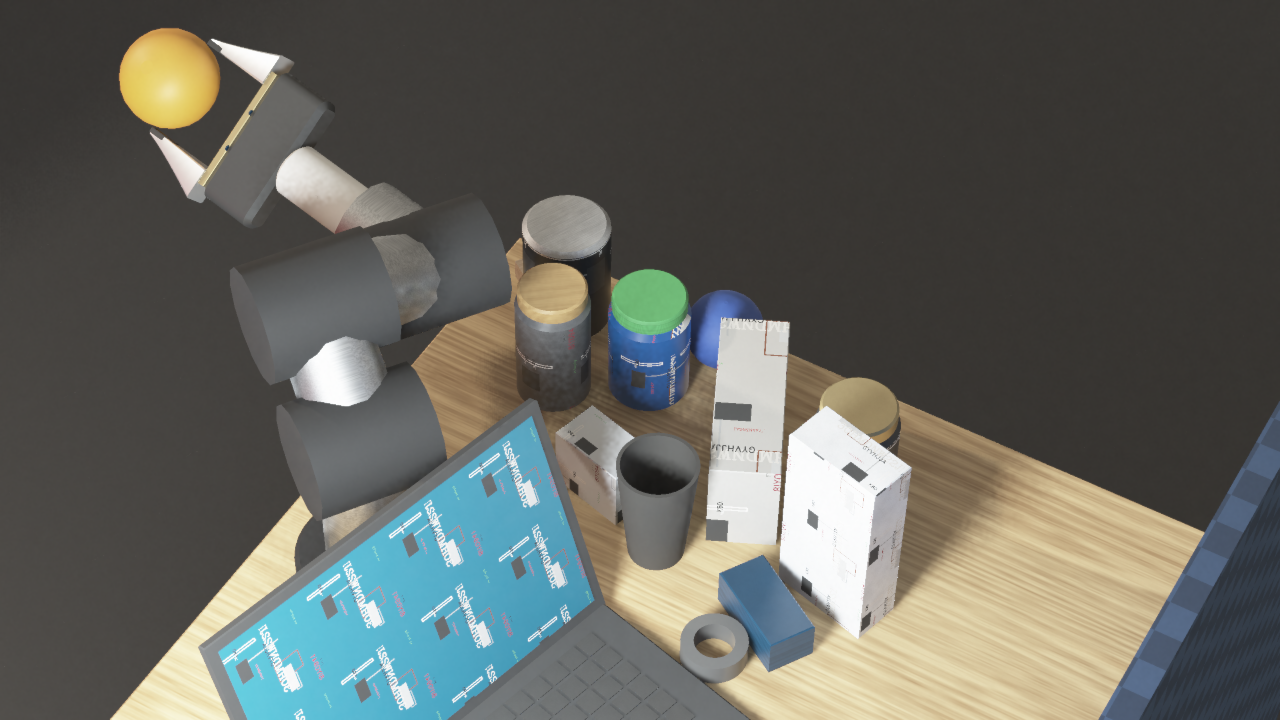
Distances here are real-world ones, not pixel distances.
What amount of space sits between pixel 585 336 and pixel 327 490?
31.8 cm

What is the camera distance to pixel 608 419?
228.1 cm

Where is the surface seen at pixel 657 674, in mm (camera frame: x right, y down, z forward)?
(13, 240, 2173)

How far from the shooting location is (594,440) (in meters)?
2.266

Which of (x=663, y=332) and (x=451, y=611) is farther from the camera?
(x=663, y=332)

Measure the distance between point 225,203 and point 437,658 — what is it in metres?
0.423

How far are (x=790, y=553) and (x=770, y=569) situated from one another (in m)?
0.020

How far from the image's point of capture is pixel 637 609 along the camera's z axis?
2.228 metres

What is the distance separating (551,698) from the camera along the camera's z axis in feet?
7.072

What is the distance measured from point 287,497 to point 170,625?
21.6 centimetres

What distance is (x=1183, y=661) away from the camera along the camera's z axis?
169.2 centimetres

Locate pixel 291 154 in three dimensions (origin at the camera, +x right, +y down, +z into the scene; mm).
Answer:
(-275, -162, 2254)

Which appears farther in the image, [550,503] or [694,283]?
[694,283]

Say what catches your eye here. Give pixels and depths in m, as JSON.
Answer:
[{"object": "cup", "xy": [657, 497], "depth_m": 2.171}, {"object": "box", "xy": [843, 521], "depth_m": 2.132}]

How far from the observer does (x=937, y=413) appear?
3.384 m

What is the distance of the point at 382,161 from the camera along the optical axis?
11.997ft

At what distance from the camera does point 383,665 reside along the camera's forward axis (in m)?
2.076

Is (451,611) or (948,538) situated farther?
(948,538)
